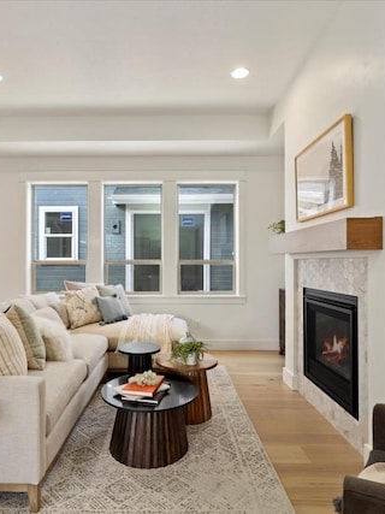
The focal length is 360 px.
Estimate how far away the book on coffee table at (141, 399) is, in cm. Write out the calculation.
Edge pixels: (114, 396), (170, 389)
Real size ≈ 33.3 cm
Size in the image = sqrt((170 - 114)^2 + (396 - 389)^2) = 56 px
Distance from the camera = focal length * real size / size in the image = 360 * 33.3 / 56 = 214.1 cm
